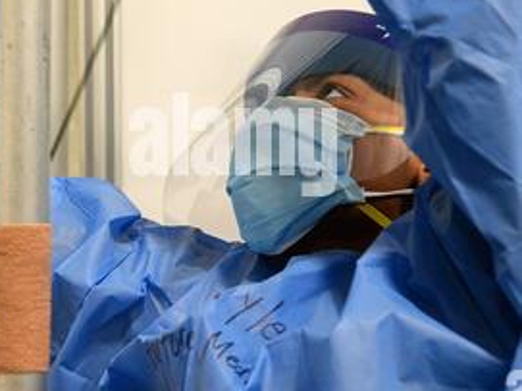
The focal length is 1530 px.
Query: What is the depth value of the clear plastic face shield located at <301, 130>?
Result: Approximately 118.7 cm.
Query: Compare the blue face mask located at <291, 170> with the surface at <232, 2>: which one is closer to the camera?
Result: The blue face mask located at <291, 170>, it seems.
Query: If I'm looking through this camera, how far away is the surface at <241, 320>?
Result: It's about 113.4 cm away.
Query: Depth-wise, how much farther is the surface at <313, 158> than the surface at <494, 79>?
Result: I'd say 16.9 cm.
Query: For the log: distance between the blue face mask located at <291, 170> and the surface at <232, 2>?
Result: It's about 41.2 cm.
